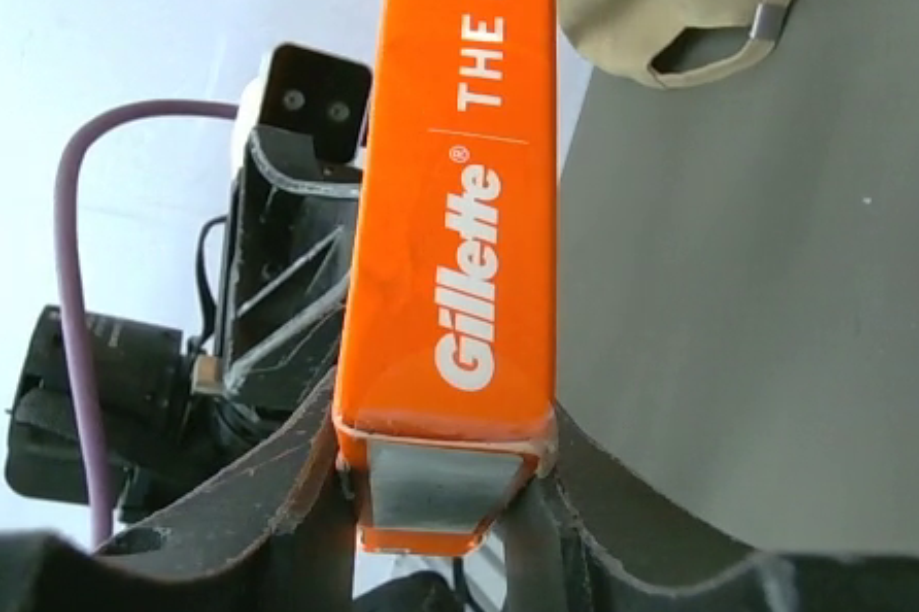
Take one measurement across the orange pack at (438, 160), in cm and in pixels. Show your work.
Physical size ≈ 2.3 cm
Edge pixels: (367, 159), (554, 162)
Apparent size = √((554 − 367)² + (162 − 159)²) = 187 px
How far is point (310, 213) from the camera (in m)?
0.24
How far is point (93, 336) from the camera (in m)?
0.29
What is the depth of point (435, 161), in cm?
9.8
